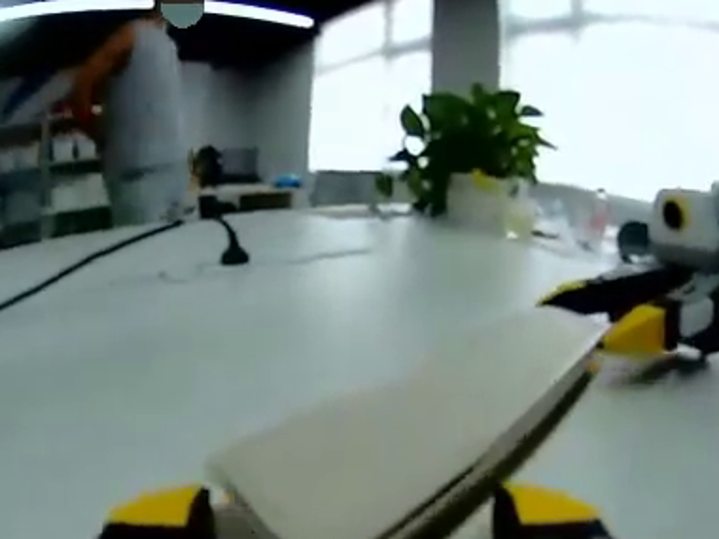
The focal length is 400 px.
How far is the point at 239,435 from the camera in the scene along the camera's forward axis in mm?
153

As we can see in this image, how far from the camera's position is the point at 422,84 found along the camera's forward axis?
3.035 metres

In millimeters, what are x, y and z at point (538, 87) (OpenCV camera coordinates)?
(1199, -1268, 2298)

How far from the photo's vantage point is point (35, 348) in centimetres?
21.2

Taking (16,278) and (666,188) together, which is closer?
(666,188)

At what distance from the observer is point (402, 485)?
0.328 feet

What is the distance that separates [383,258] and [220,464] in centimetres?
42.9

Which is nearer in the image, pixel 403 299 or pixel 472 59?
pixel 403 299

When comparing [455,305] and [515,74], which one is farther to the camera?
[515,74]

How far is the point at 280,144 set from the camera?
15.159 ft

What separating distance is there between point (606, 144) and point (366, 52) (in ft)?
8.006

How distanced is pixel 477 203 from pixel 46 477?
880 millimetres

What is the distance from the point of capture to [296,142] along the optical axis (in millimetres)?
4407

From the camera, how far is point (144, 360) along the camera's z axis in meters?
0.214

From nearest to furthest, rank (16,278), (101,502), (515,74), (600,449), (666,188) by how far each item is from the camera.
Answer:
(101,502), (600,449), (666,188), (16,278), (515,74)

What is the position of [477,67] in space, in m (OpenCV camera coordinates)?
(0.873, -1.539, 2.602)

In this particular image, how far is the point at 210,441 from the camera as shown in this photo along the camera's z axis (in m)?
0.147

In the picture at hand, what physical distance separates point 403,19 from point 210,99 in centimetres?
283.7

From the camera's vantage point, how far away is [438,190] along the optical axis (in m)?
0.966

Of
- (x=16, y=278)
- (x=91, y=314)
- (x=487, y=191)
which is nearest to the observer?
(x=91, y=314)

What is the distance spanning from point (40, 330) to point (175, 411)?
0.628 feet

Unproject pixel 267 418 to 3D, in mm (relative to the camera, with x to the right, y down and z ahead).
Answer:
(-42, 67, 167)

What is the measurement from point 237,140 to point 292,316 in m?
5.279
